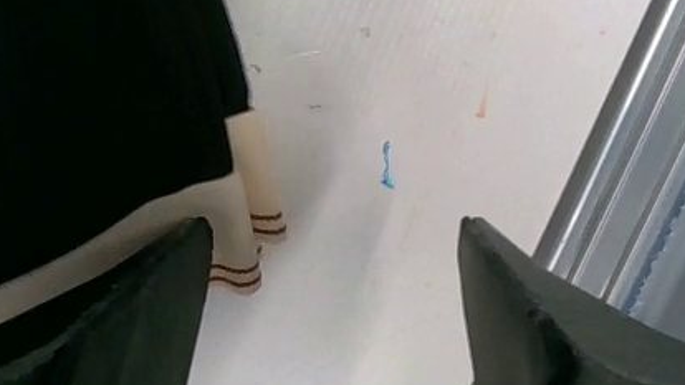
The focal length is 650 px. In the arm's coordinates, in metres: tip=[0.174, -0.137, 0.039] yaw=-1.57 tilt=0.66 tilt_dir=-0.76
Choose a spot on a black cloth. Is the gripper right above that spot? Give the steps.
Black cloth: at (38, 80)
Where the gripper would land: (281, 171)
Gap right in the image ≈ -0.055 m
Gap up in the image ≈ 0.038 m
Image right, in the arm's axes = (cos(yaw), sin(yaw)) = (cos(-1.57), sin(-1.57)) = (0.001, -1.000)
Image up, in the arm's axes = (-sin(yaw), cos(yaw)) = (1.000, 0.001)
Move = gap right · image right + gap up · image up = -0.055 · (0.001, -1.000) + 0.038 · (1.000, 0.001) = (0.038, 0.055) m
Target = tip + move = (0.174, -0.137) + (0.038, 0.055) = (0.212, -0.082) m
Distance to move = √(0.038² + 0.055²) = 0.067 m
Lined up (within 0.02 m)? 0.067 ≥ 0.02, so no
